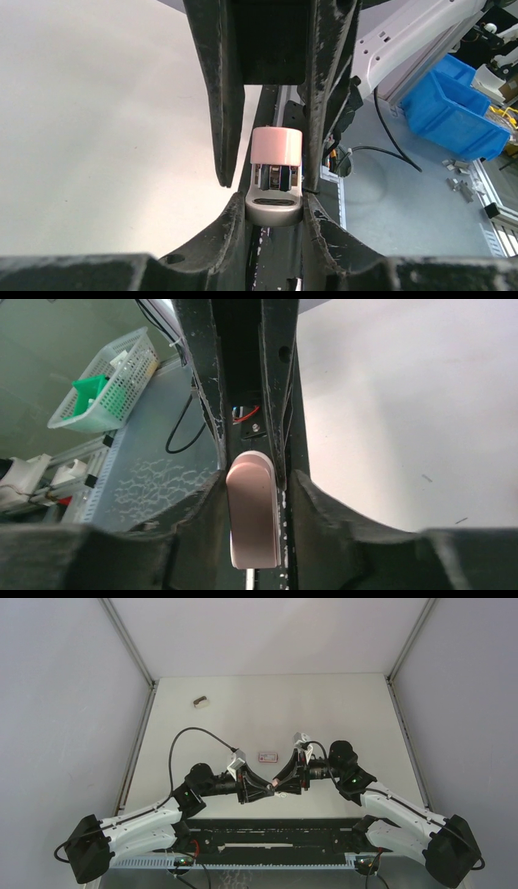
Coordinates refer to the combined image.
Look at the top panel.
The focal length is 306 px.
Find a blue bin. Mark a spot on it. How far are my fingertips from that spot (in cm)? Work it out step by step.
Where the fingertips would meet: pixel (275, 200), depth ≈ 14.9 cm
Blue bin: pixel (458, 106), depth ≈ 65.8 cm
Forward = object depth - fingertip depth = 65.8 - 14.9 = 50.9 cm
Right of the fingertips ≈ 39.0 cm
Down from the fingertips ≈ -14.5 cm
Distance = √(forward² + right² + down²) = √(50.9² + 39.0² + (-14.5)²) = 65.7 cm
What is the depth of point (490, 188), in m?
0.751
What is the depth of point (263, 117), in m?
0.531
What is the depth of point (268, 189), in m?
0.131
